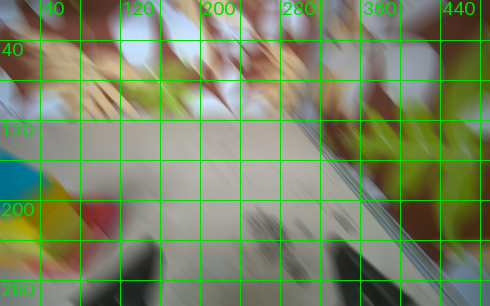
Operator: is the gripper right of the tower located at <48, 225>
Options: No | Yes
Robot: Yes
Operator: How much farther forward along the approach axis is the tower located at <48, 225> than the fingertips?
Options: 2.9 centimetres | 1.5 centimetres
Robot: 2.9 centimetres
